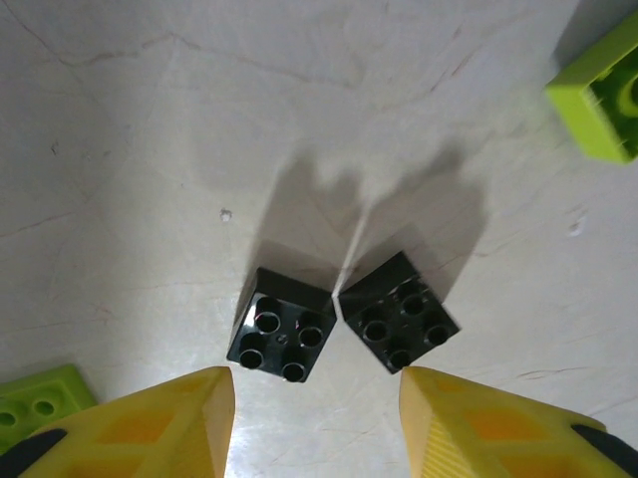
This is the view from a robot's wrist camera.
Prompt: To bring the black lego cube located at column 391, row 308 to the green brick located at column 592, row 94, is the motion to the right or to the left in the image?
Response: right

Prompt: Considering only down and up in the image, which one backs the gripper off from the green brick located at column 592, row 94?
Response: down

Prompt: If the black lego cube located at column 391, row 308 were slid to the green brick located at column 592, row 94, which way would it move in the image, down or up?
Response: up

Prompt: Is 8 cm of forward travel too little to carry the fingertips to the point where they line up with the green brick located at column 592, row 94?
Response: no

